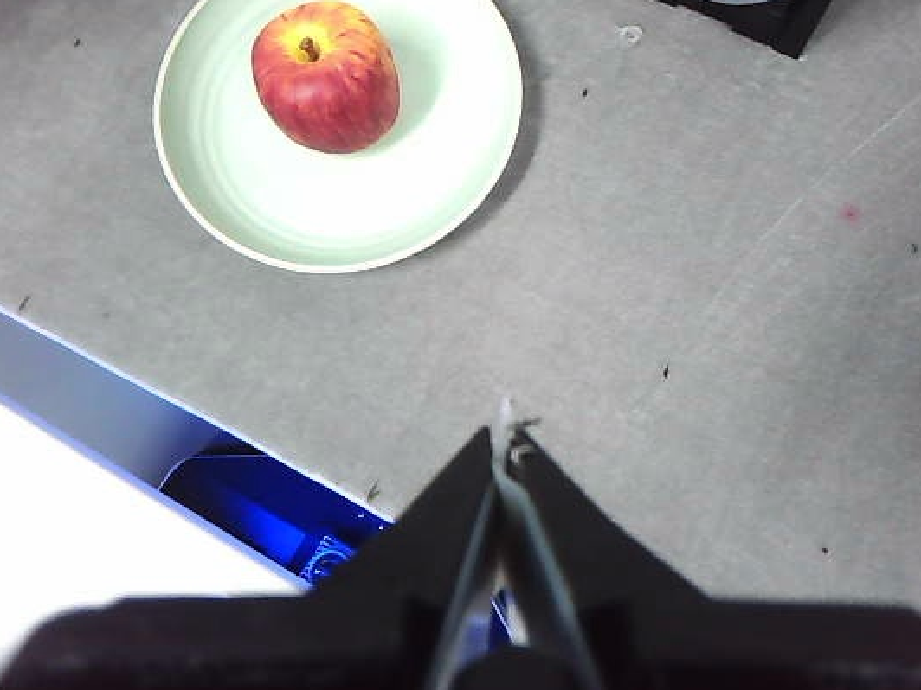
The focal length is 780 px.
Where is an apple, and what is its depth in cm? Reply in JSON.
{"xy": [322, 61], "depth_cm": 37.6}
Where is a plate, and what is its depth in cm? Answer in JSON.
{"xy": [300, 208], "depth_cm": 42.8}
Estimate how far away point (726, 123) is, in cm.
43.7
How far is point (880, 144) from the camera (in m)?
0.43
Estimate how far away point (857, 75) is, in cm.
44.0
